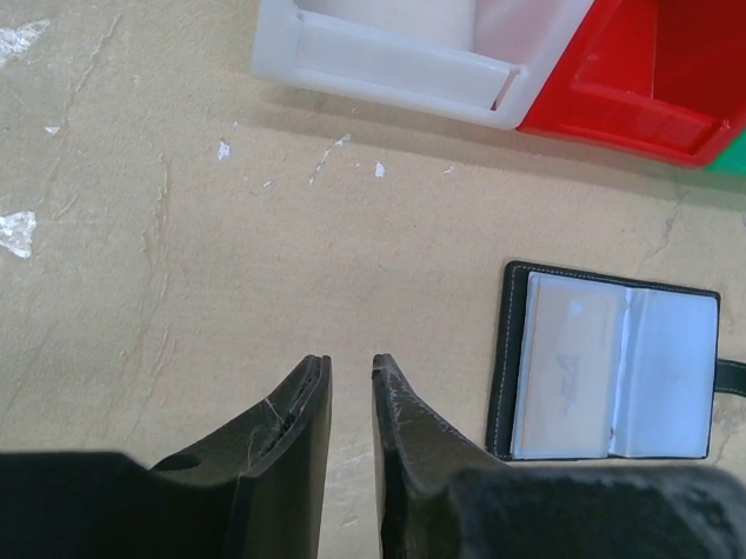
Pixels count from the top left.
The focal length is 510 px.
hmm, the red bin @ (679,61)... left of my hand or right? Right
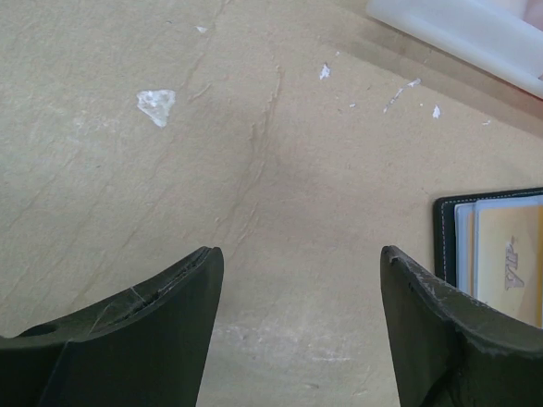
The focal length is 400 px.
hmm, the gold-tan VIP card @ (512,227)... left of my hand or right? Right
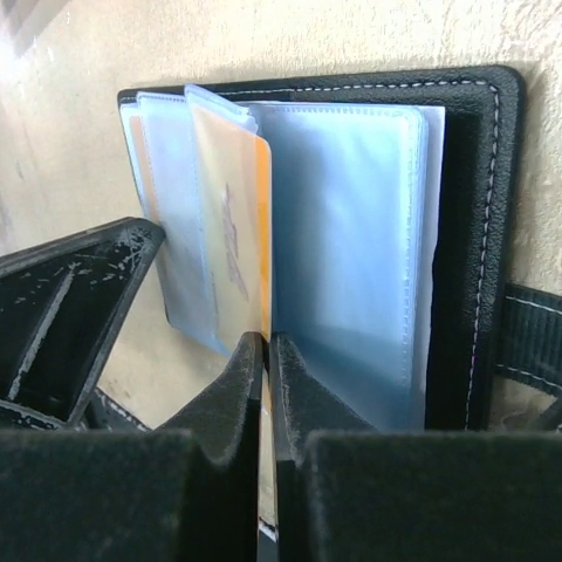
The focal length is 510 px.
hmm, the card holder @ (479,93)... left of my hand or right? Right
